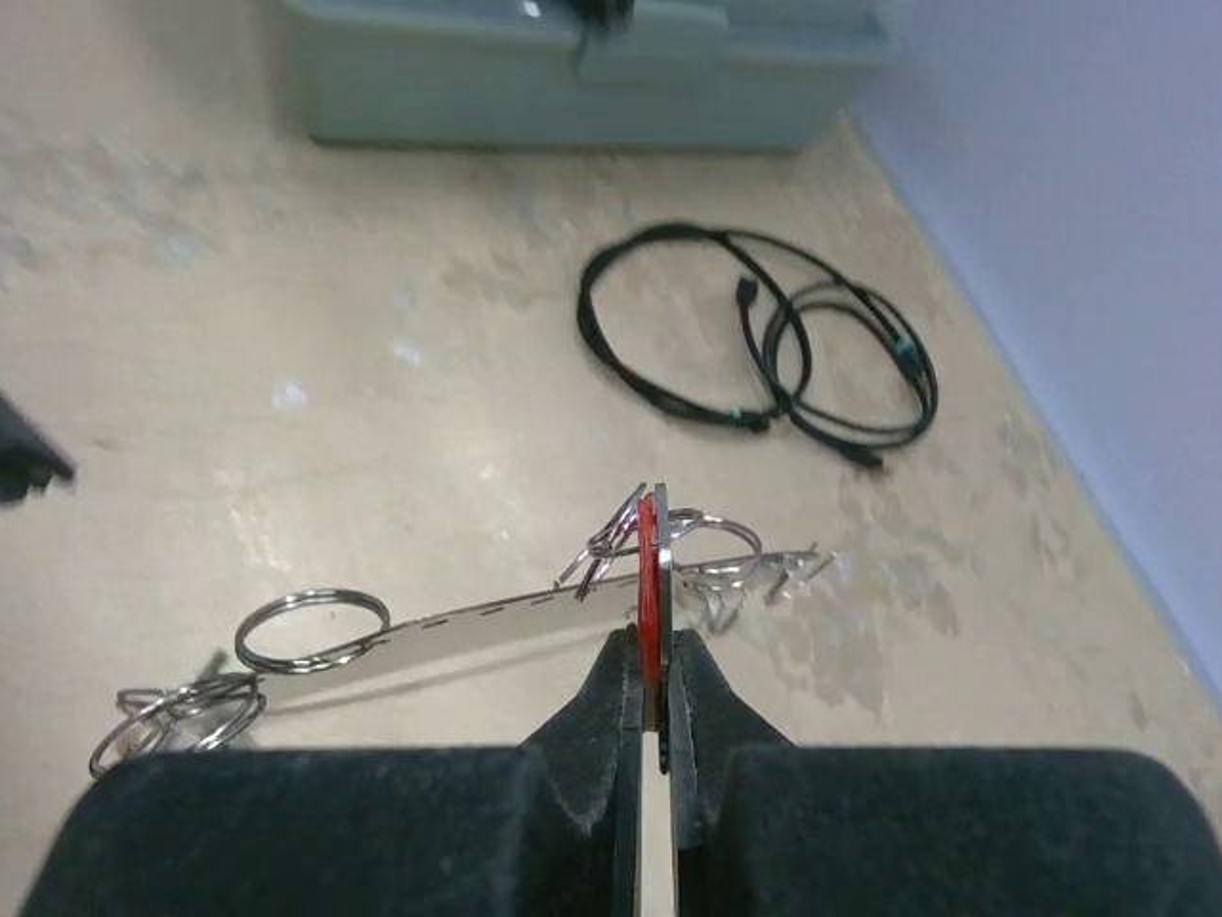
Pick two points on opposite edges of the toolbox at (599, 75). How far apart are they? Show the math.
True span: about 40.0 cm
Opposite edges: (294, 75), (871, 75)
Span in pixels = 871 - 294 = 577 px
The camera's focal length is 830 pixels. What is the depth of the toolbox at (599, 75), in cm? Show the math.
Distance from the camera = focal length * true span / span in pixels = 830 * 40.0 / 577 = 57.5 cm
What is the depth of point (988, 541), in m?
0.58
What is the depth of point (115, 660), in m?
0.37
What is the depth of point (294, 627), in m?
0.40
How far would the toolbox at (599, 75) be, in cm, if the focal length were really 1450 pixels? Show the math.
Distance from the camera = focal length * true span / span in pixels = 1450 * 40.0 / 577 = 100.5 cm
